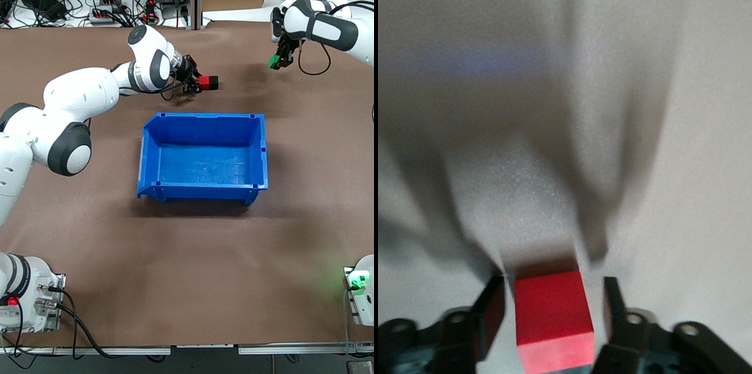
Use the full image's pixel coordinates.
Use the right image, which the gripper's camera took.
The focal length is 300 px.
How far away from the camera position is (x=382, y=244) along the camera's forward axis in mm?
126

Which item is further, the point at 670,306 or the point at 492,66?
the point at 670,306

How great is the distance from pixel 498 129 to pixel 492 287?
0.08 metres

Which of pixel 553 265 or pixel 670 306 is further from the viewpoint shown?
pixel 670 306

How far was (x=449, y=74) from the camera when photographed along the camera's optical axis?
90mm

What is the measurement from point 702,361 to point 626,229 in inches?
2.57

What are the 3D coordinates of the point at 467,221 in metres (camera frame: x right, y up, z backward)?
(-0.040, -0.014, -0.125)

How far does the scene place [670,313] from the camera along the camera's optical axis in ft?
0.69

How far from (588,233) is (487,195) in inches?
2.02

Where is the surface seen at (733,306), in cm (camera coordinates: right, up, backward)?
(12.4, -8.8, -21.8)

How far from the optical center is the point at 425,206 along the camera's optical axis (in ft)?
0.38

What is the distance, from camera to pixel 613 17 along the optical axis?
0.282 ft

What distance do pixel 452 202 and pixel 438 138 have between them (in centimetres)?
2.8

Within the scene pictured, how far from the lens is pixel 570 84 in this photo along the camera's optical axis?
9.6cm

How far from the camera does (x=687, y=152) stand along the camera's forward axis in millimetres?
122

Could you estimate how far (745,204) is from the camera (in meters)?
0.15

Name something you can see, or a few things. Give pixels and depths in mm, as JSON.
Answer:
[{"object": "red cube", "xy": [551, 315], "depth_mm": 133}]

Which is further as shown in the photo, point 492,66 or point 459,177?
point 459,177
